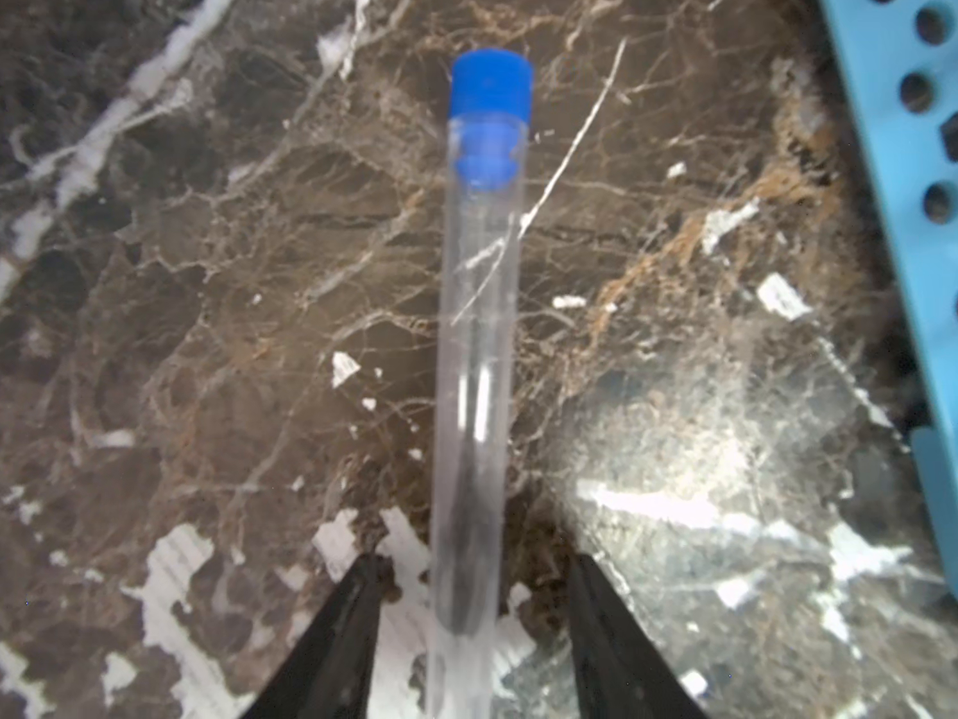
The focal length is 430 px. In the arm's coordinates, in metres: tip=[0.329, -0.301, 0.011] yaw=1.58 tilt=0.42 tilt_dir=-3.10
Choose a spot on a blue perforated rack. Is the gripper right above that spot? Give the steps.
Blue perforated rack: pixel (930, 54)
Spot straight below the gripper: (469, 582)
Offset right in the picture ≈ 0.086 m
Offset up in the picture ≈ 0.098 m
Picture right, in the arm's axes = (cos(yaw), sin(yaw)) = (cos(1.58), sin(1.58)) = (-0.009, 1.000)
Picture up, in the arm's axes = (-sin(yaw), cos(yaw)) = (-1.000, -0.009)
Move = offset right * picture right + offset up * picture up = 0.086 * (-0.009, 1.000) + 0.098 * (-1.000, -0.009) = (-0.099, 0.085) m
Goal = tip + move = (0.329, -0.301) + (-0.099, 0.085) = (0.230, -0.216) m
Length of the move = sqrt((-0.099)^2 + 0.085^2) = 0.130 m
Lined up (within 0.02 m)? 0.130 >= 0.02, so no
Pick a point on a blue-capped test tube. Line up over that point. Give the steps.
Blue-capped test tube: pixel (489, 107)
Spot straight below the gripper: (469, 582)
Offset right in the picture ≈ 0.005 m
Offset up in the picture ≈ 0.092 m
Picture right, in the arm's axes = (cos(yaw), sin(yaw)) = (cos(1.58), sin(1.58)) = (-0.009, 1.000)
Picture up, in the arm's axes = (-sin(yaw), cos(yaw)) = (-1.000, -0.009)
Move = offset right * picture right + offset up * picture up = 0.005 * (-0.009, 1.000) + 0.092 * (-1.000, -0.009) = (-0.092, 0.004) m
Goal = tip + move = (0.329, -0.301) + (-0.092, 0.004) = (0.237, -0.297) m
Length of the move = sqrt((-0.092)^2 + 0.004^2) = 0.092 m
Lined up to begin with (within 0.02 m)? 0.092 >= 0.02, so no
